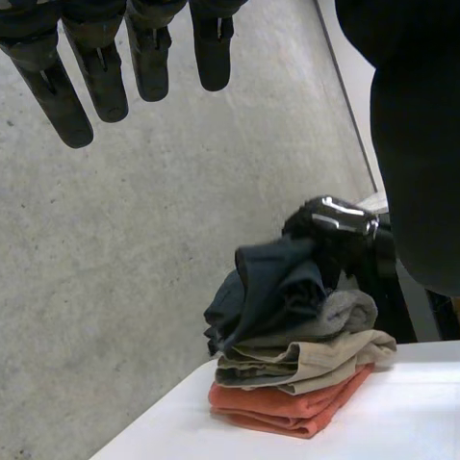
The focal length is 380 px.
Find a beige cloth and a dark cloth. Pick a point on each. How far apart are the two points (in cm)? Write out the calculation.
Beige cloth: at (319, 366), depth ≈ 47.4 cm
Dark cloth: at (274, 289), depth ≈ 48.4 cm
Offset in the image plane ≈ 11.0 cm
Depth offset = 48.4 - 47.4 = 1.0 cm
Straight-line distance = √(offset in the image plane² + depth offset²) = √(11.0² + 1.0²) = 11.0 cm
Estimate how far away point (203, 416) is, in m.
0.64
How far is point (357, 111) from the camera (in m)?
2.42
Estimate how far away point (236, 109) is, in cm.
131.7
